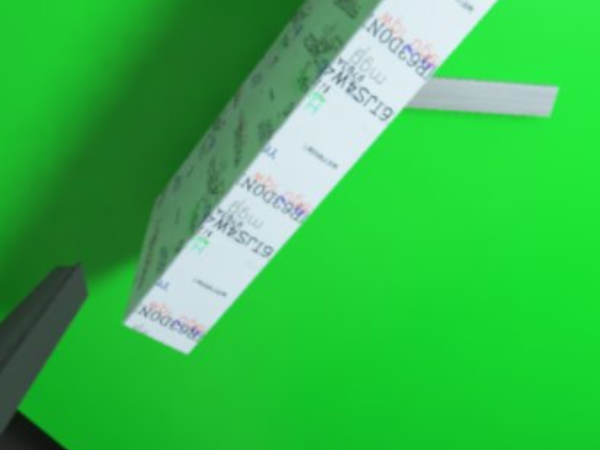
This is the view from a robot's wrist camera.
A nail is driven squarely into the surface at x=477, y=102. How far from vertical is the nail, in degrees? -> approx. 0°
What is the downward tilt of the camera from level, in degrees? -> approx. 58°
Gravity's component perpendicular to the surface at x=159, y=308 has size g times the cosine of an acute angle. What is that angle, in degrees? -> approx. 0°
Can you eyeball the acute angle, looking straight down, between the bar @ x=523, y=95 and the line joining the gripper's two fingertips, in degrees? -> approx. 7°
